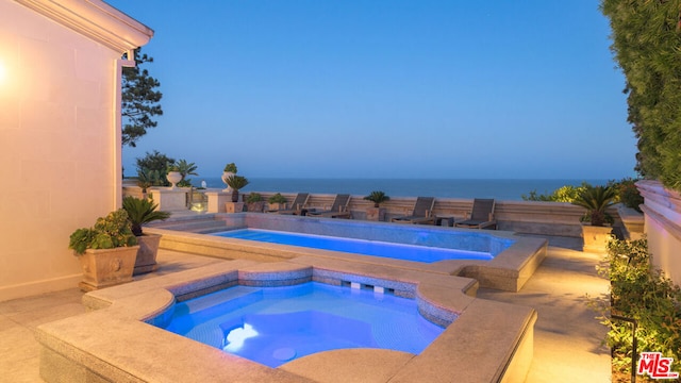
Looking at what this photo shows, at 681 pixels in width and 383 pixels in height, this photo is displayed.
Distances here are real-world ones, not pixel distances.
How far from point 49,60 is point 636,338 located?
25.3 feet

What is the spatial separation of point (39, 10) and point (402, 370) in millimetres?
6836

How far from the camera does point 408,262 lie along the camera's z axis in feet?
21.0

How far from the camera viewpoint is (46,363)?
338 cm

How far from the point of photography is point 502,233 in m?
9.41

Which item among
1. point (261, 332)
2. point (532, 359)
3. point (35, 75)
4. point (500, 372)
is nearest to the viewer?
point (500, 372)

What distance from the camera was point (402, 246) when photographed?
418 inches

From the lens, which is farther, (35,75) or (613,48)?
(35,75)

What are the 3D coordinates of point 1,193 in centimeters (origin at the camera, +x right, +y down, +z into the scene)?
(-465, 2, 544)

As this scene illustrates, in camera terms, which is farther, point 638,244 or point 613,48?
point 638,244

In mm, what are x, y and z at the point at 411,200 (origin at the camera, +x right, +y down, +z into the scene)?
(2588, 331, 14500)

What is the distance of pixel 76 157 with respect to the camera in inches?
244

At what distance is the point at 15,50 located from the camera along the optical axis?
217 inches

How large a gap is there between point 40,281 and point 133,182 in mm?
17215

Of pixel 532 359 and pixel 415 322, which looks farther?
pixel 415 322

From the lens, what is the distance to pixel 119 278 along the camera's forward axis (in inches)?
232

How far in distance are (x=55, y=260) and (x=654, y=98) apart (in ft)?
24.8

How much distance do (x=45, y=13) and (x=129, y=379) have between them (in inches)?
226

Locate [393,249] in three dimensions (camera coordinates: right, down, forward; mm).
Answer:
(1387, 1527, 10438)

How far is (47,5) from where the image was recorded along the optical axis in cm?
577

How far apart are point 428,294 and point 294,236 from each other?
780 centimetres

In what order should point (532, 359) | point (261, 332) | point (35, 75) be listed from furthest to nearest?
1. point (35, 75)
2. point (261, 332)
3. point (532, 359)

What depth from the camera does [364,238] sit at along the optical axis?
37.2 feet
